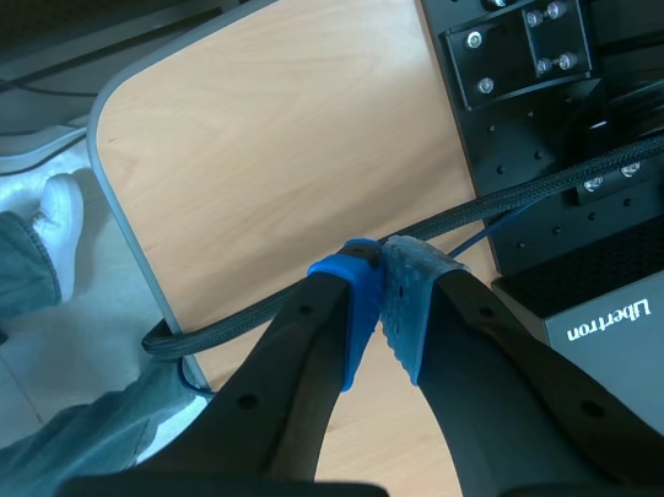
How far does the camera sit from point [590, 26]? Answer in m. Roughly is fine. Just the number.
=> 0.27
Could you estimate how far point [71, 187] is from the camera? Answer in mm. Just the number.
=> 925
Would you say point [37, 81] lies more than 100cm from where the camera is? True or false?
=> False
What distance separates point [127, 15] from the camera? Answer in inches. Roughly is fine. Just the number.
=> 18
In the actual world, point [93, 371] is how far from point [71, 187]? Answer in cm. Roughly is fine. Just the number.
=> 42
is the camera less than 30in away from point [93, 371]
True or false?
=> False
